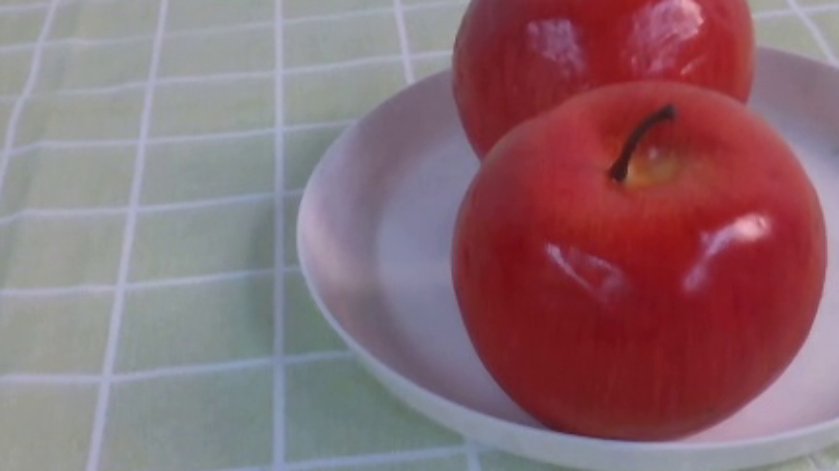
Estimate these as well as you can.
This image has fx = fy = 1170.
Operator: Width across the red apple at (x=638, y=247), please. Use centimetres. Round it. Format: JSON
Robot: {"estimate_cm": 8}
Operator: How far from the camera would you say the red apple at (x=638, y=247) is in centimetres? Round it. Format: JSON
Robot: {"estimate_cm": 23}
